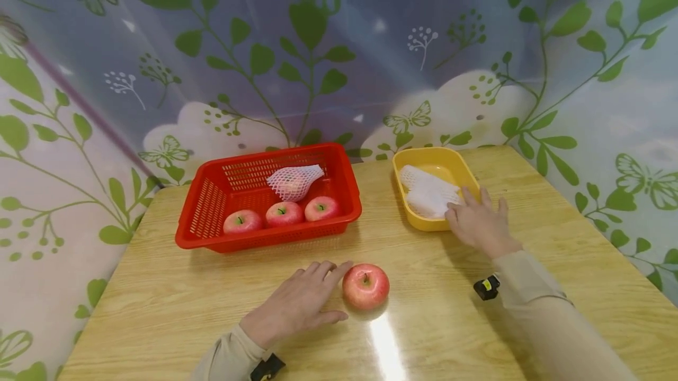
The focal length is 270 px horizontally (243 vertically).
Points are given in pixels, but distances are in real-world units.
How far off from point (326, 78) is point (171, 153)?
1.460ft

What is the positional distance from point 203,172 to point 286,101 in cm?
26.3

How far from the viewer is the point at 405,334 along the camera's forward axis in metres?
0.428

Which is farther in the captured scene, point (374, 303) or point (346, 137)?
point (346, 137)

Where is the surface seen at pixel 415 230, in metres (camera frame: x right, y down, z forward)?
(0.161, 0.093, 0.565)

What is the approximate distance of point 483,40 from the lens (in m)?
0.506

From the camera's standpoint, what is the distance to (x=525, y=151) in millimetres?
687

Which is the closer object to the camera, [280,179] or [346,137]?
[280,179]

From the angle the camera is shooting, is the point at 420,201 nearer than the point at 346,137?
Yes

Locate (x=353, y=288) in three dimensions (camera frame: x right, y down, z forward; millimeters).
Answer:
(24, 175, 426)

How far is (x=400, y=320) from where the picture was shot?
0.443 metres

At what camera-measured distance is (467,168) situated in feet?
1.998

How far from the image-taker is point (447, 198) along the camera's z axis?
1.899ft

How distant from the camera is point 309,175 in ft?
2.041

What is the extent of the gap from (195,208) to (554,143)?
2.560 ft

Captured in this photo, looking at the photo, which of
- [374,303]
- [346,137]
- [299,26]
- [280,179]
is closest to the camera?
[374,303]

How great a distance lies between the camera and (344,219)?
0.497m

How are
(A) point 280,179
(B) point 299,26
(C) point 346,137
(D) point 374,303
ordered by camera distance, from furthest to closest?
(C) point 346,137 → (A) point 280,179 → (B) point 299,26 → (D) point 374,303

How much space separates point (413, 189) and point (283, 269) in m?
0.328

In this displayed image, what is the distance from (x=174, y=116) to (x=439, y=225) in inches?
25.14

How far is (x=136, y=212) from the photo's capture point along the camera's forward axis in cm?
65.3

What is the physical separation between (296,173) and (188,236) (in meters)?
0.261

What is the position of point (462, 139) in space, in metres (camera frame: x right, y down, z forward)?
(0.331, -0.153, 0.717)
